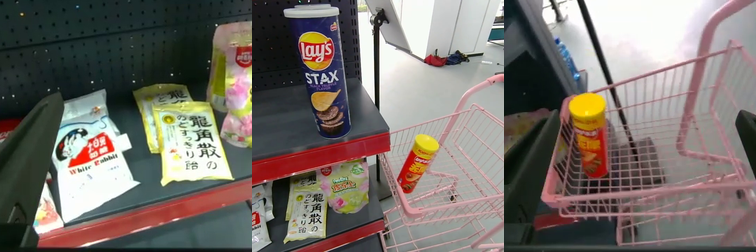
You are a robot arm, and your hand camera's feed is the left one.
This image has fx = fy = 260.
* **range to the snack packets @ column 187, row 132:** 53 centimetres
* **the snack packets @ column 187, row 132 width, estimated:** 12 centimetres
